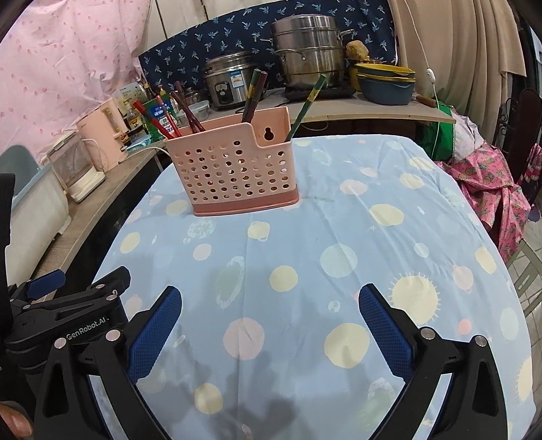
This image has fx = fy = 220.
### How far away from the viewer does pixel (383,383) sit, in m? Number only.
0.142

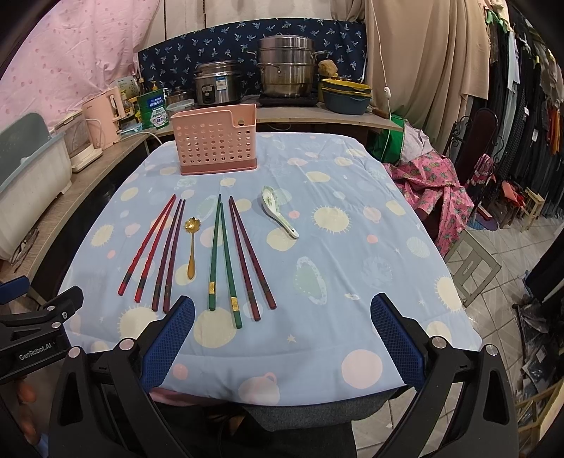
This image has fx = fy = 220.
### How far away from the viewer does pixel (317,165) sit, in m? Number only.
0.500

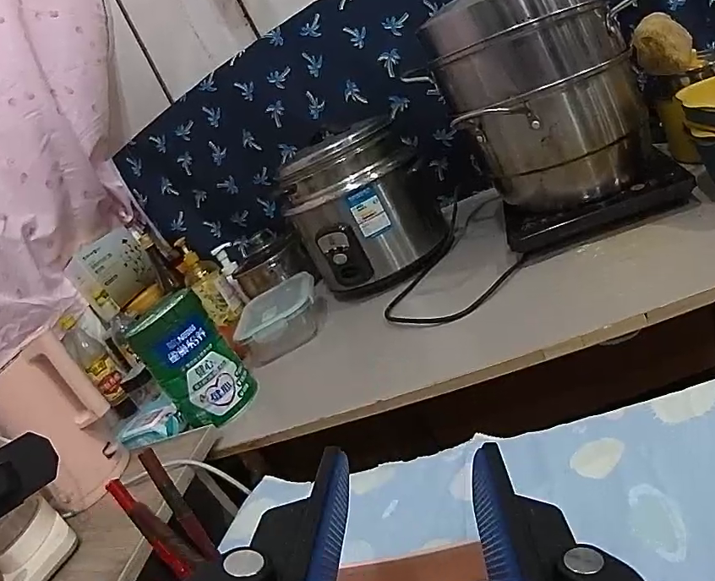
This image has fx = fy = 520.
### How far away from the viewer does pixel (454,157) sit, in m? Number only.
1.040

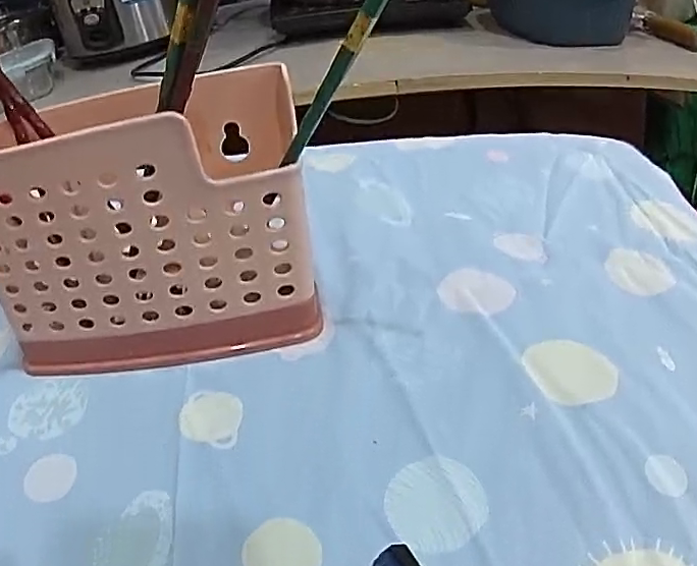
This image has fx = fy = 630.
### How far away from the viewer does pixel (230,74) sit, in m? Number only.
0.327

